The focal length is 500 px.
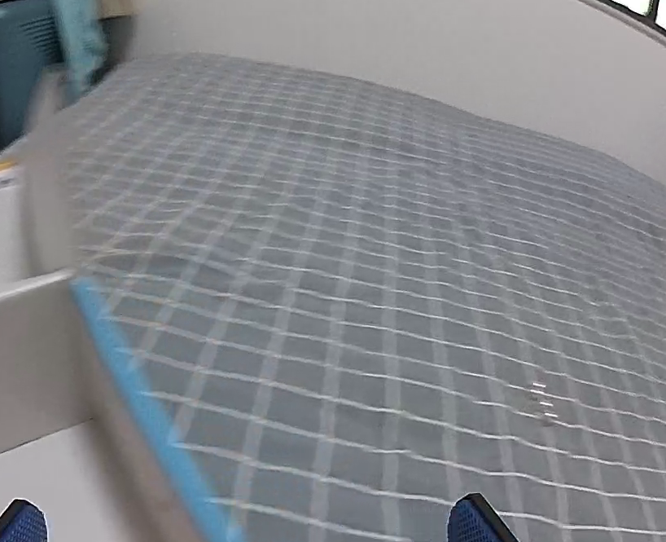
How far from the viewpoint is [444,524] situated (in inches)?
11.79

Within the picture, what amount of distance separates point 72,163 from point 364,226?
0.433 metres

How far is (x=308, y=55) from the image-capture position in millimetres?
1110

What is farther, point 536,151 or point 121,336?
point 536,151

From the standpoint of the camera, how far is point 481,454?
0.359 meters

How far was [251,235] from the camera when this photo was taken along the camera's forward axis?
1.880 ft

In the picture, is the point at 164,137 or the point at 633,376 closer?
the point at 633,376

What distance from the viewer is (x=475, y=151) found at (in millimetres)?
982

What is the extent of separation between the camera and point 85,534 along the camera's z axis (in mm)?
230

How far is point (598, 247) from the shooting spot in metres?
0.817

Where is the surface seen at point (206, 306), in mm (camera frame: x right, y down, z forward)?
(-114, 31, 443)

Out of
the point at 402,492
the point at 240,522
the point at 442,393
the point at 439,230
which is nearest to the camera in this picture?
the point at 240,522

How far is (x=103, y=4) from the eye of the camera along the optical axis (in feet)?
2.983

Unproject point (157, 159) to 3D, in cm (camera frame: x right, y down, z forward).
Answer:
(-25.7, -17.7, 71.8)

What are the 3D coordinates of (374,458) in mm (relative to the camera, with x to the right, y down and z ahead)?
(32, 130, 335)

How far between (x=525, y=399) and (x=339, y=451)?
7.84 inches

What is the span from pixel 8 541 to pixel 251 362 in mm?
319

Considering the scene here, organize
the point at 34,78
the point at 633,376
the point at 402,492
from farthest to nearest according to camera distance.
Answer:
1. the point at 34,78
2. the point at 633,376
3. the point at 402,492

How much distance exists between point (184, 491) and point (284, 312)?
301 mm

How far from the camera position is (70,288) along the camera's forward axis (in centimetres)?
23.3

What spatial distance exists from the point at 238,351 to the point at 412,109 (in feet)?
2.686

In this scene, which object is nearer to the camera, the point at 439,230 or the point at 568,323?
the point at 568,323

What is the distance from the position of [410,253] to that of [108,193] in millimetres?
392
